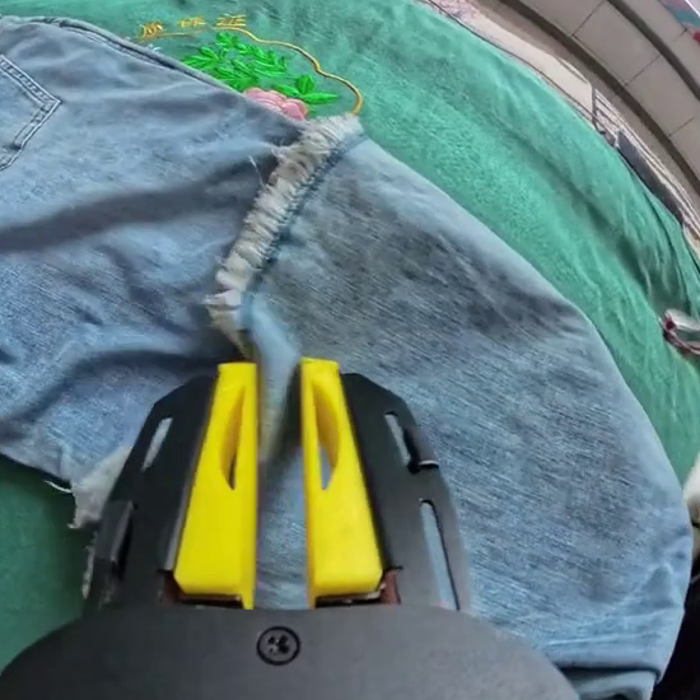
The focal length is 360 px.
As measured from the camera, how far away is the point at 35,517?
0.352 feet

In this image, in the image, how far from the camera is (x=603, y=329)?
0.925ft

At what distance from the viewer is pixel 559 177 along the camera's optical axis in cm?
31.4

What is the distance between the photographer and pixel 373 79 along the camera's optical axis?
267mm

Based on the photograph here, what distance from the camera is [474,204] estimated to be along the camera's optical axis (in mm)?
255

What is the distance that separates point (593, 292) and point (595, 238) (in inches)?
2.87

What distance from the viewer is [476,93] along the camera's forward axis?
0.983ft

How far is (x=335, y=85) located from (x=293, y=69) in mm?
39

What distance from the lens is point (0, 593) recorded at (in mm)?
88

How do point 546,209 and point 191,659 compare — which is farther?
point 546,209

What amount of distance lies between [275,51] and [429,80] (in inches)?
5.67

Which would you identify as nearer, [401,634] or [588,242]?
[401,634]

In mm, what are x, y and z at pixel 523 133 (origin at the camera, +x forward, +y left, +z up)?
(307, -181, 216)

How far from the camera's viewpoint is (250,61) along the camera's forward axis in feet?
0.776

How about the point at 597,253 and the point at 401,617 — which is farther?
the point at 597,253

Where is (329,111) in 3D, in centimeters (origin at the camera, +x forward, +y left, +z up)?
(24.1, 1.0, 18.2)

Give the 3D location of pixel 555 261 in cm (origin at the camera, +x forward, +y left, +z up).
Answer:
(27.7, -17.6, 7.5)

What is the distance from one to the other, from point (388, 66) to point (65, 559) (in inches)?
16.92

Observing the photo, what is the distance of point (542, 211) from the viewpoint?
0.289 metres

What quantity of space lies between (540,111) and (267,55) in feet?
0.951

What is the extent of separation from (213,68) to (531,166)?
296mm
